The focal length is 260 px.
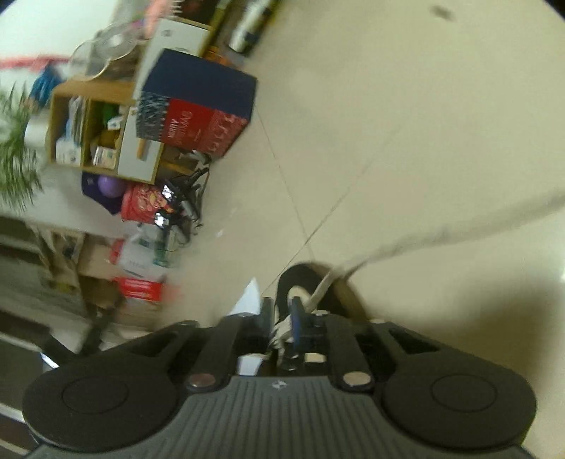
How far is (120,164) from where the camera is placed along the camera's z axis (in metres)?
1.052

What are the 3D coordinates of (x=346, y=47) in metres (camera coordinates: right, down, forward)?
(0.103, -0.290, 0.309)

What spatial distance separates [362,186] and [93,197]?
1.398 metres

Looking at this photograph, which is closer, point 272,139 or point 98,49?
point 272,139

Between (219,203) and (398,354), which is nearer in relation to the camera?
(398,354)

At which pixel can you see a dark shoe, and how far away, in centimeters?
(304,279), 25.8 centimeters

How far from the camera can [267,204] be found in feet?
1.436

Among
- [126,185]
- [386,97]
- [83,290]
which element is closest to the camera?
[386,97]

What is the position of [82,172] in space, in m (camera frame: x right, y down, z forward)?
(-1.003, -0.343, 1.042)

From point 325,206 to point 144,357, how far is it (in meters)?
0.267

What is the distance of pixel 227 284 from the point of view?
0.538 meters

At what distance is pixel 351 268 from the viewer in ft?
0.804

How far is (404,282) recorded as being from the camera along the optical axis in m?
0.190

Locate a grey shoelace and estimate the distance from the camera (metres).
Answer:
(441, 233), 0.167 metres

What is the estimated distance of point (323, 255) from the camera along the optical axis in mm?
285

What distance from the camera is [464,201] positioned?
0.501ft

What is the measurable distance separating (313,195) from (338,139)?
0.077 meters

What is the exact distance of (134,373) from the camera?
0.171ft

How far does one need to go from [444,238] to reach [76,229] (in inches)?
85.54
